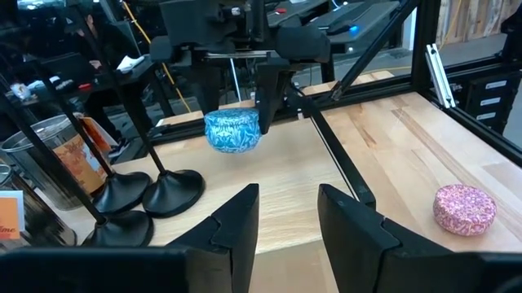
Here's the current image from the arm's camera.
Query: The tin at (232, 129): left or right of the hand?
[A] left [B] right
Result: A
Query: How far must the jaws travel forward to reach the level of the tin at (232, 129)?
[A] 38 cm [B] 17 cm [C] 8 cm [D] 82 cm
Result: B
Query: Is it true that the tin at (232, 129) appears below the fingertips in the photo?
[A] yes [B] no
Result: B
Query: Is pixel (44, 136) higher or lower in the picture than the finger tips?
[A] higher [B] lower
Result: A
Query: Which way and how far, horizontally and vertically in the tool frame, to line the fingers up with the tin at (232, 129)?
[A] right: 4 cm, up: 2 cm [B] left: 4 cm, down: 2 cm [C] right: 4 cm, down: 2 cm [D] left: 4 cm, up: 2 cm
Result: B
